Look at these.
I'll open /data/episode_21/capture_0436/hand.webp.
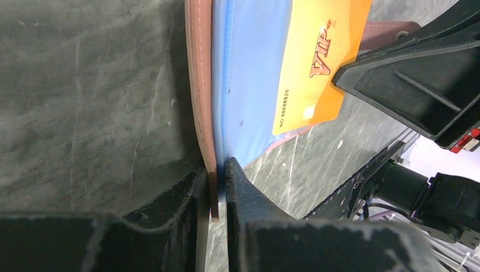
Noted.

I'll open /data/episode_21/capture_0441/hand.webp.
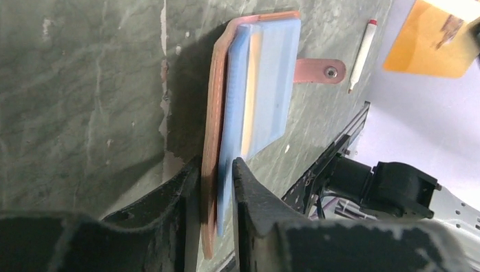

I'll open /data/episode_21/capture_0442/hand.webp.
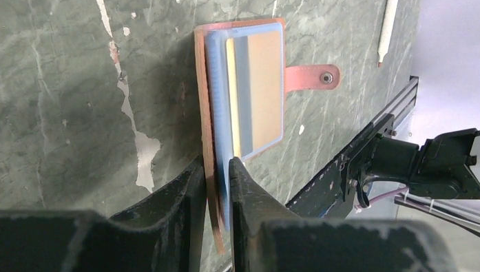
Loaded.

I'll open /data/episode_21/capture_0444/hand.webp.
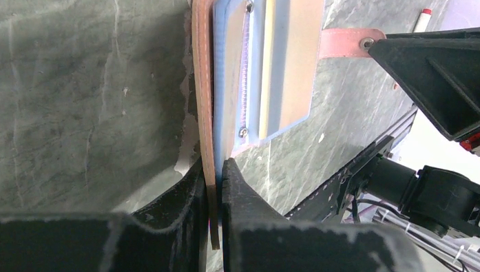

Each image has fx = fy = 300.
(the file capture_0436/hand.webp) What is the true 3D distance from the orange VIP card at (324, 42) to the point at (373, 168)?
337mm.

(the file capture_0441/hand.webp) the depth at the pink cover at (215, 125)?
141mm.

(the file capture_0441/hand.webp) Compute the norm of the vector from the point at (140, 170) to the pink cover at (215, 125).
43mm.

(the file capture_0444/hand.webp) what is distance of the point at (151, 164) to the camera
144mm.

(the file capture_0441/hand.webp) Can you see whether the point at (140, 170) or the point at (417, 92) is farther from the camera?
The point at (417, 92).

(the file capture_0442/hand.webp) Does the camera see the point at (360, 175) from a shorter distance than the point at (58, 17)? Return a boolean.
False

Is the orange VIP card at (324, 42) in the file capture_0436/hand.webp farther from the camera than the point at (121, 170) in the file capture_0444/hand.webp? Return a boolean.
True

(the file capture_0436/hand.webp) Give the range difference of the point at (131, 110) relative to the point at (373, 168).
-338mm.

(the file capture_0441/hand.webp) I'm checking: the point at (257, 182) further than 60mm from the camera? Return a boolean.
True

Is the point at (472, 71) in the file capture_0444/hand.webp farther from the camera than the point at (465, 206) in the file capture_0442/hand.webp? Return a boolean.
False

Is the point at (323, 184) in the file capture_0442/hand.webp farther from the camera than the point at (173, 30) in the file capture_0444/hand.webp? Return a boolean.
True

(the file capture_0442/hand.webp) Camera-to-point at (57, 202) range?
137mm.

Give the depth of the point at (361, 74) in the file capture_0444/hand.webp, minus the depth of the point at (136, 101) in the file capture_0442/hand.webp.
162mm.

